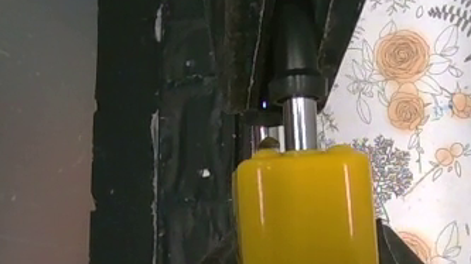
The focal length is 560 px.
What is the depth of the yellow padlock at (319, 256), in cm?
9.4
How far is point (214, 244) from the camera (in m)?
0.41
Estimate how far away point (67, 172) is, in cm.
44.4
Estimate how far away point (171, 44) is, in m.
0.44
